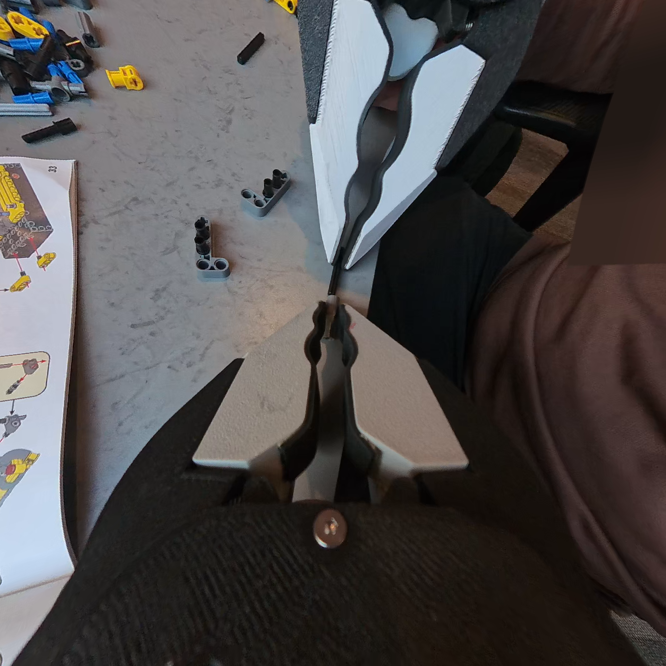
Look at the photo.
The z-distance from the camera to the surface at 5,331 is 113 mm.
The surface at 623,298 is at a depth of 188 mm.
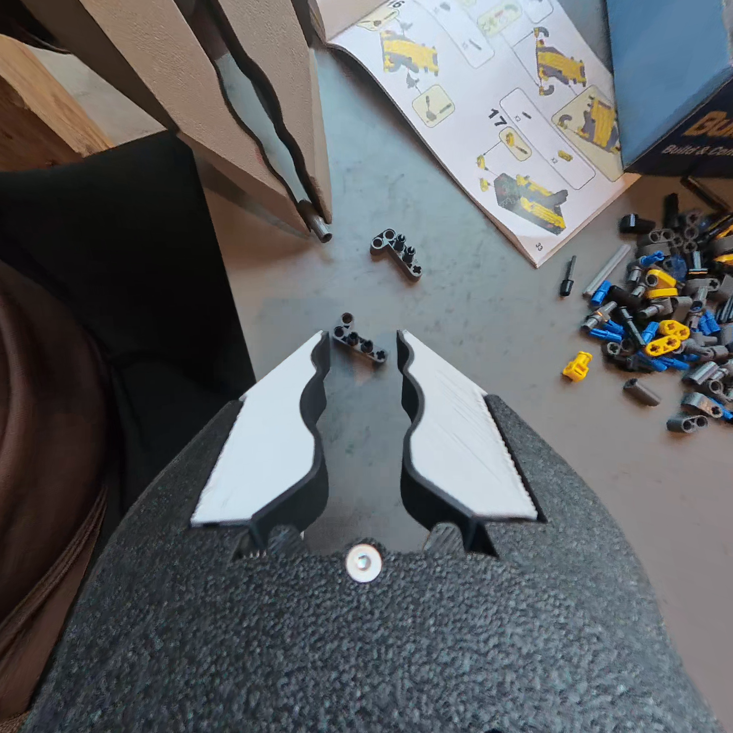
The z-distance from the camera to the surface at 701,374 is 164 mm.
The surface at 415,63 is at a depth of 176 mm.
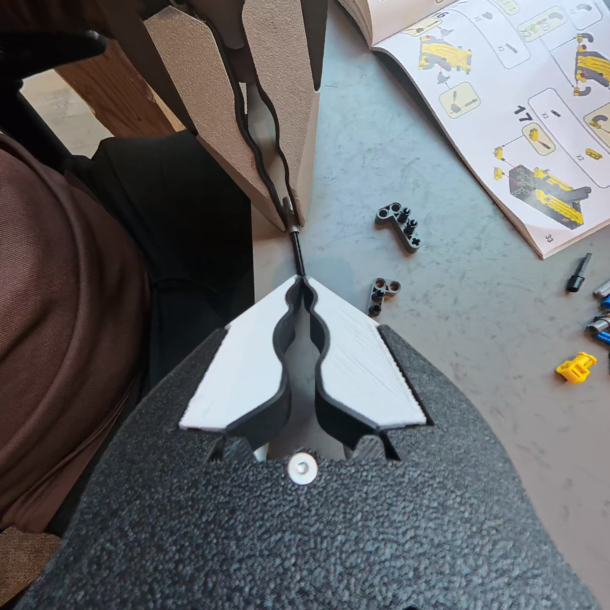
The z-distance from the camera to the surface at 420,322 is 144 mm.
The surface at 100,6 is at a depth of 101 mm.
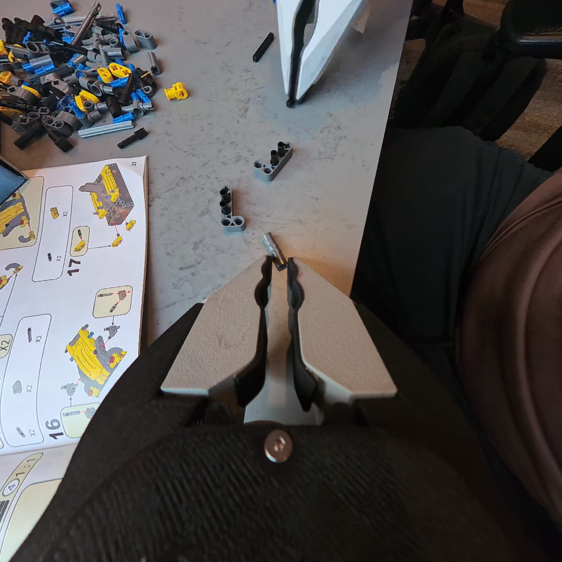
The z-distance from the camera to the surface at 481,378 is 215 mm.
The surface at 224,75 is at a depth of 193 mm.
